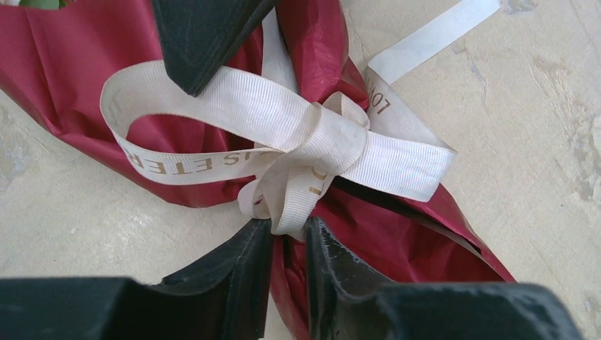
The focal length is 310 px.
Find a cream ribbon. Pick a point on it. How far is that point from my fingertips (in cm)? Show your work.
Where the fingertips would meet: pixel (289, 221), depth ≈ 14.8 cm
Cream ribbon: pixel (319, 142), depth ≈ 11.7 cm
Ahead = object depth - fingertip depth = 11.7 - 14.8 = -3.1 cm
Right of the fingertips ≈ 1.3 cm
Down from the fingertips ≈ -3.6 cm
Total distance = sqrt(ahead^2 + right^2 + down^2) = sqrt((-3.1)^2 + 1.3^2 + (-3.6)^2) = 4.9 cm
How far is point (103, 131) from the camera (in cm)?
16.4
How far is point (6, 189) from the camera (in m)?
0.195
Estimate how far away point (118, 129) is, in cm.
12.7
